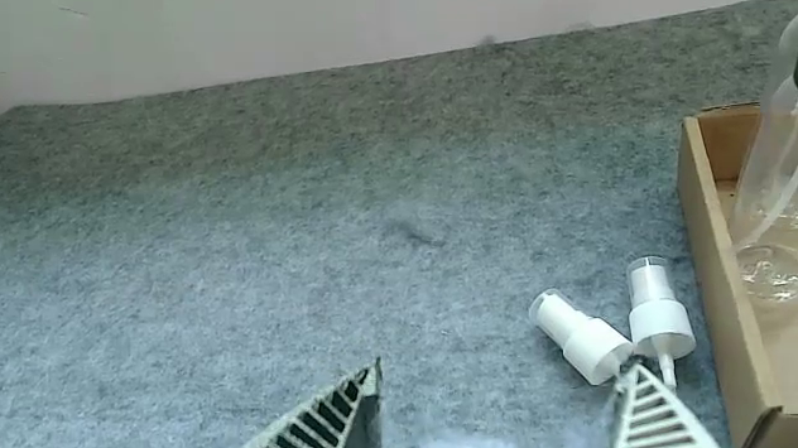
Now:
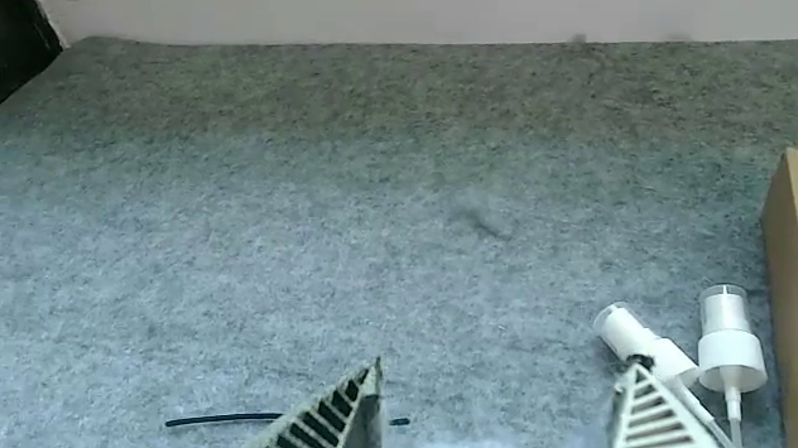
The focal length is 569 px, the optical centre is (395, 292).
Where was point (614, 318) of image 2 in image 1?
[546, 306]
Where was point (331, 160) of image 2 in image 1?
[263, 194]
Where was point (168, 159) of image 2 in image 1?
[104, 217]
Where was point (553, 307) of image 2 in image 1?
[491, 304]
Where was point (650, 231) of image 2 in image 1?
[575, 216]
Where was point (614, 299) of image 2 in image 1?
[546, 287]
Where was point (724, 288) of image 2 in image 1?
[646, 260]
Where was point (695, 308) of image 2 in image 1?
[624, 284]
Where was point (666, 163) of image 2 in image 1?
[582, 148]
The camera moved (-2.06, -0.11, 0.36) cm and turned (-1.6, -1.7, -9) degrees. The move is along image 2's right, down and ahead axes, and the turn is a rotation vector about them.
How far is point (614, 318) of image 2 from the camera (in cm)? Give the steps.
In image 1: (546, 306)
Lens distortion: small
With the camera's turn undone = (546, 306) rotated by (1.6, 1.7, 9) degrees = (561, 315)
Parallax in x = 561 - 614 = -53 px
Pixels from centre = 561 - 395 = 166 px
Depth = (focal length × move right - pixels from centre × move ahead) / parallax = (569 × (-2.06) - 166 × 0.36) / (-53) = (-1172.14 - 59.76) / (-53) = -1231.9 / (-53) = 23.2 cm
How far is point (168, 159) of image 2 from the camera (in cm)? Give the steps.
In image 1: (104, 217)
Lens distortion: small
With the camera's turn undone = (104, 217) rotated by (1.6, 1.7, 9) degrees = (140, 159)
Parallax in x = 140 - 168 = -28 px
Pixels from centre = 140 - 395 = -255 px
Depth = (focal length × move right - pixels from centre × move ahead) / parallax = (569 × (-2.06) - (-255) × 0.36) / (-28) = (-1172.14 - (-91.8)) / (-28) = -1080.34 / (-28) = 38.6 cm
